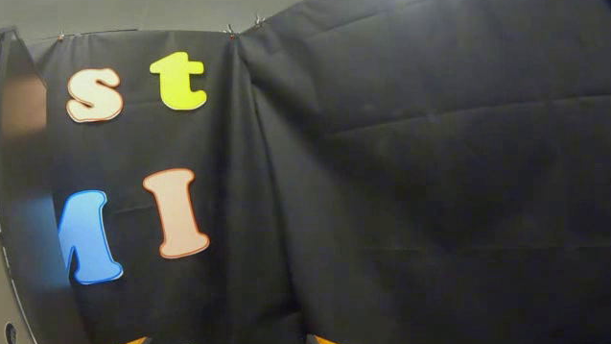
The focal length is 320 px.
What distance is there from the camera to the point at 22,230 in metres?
0.307

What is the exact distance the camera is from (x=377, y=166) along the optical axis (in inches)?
30.67

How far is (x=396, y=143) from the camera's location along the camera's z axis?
0.754 metres

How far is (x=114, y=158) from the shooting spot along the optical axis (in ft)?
2.666

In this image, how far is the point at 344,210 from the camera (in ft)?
2.704

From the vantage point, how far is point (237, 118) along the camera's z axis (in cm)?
107.7

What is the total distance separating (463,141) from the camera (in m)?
0.653

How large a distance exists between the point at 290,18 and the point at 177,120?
0.602 m

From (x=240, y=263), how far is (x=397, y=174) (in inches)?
23.49

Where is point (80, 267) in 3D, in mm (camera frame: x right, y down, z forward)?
(-632, 297, 650)

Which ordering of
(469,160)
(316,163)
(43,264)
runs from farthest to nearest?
(316,163) > (469,160) > (43,264)

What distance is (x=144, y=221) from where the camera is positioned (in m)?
0.821

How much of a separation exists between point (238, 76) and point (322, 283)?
0.903 m

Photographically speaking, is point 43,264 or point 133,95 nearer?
point 43,264

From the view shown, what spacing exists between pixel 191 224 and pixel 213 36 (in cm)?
89.6

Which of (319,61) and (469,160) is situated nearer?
(469,160)

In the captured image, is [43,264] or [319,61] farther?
[319,61]

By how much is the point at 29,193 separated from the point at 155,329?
65.8 centimetres

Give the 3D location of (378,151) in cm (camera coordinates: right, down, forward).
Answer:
(19.1, -6.4, 78.2)

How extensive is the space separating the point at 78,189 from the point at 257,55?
84.5 centimetres

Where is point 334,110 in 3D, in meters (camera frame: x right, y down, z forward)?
(0.089, -0.203, 0.872)

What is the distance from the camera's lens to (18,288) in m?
0.247

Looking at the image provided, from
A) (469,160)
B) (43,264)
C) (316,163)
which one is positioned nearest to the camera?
(43,264)
